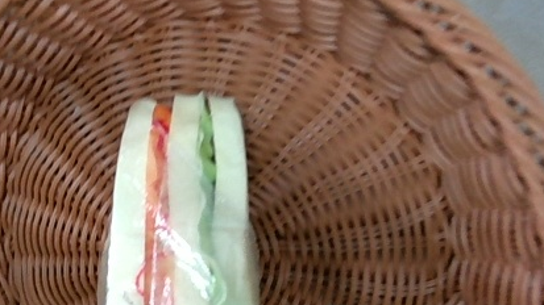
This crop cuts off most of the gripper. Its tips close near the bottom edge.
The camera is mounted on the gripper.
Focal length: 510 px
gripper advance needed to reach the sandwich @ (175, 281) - 0.6 cm.
